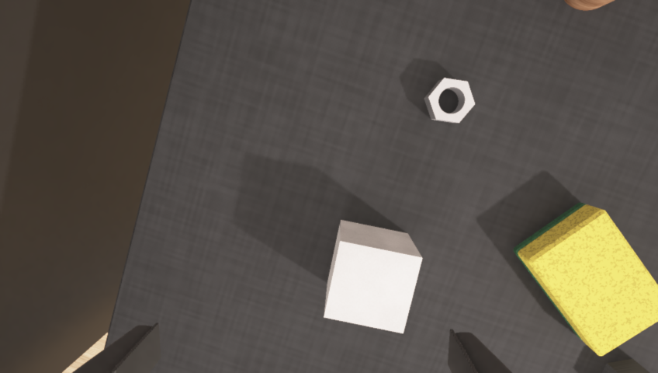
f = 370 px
In this image, the depth of the nut @ [462, 97] is roughly 23.8 cm.
In this image, the depth of the spot at [514, 189] is roughly 25.5 cm.
In this image, the depth of the sponge @ [592, 277] is roughly 23.7 cm.
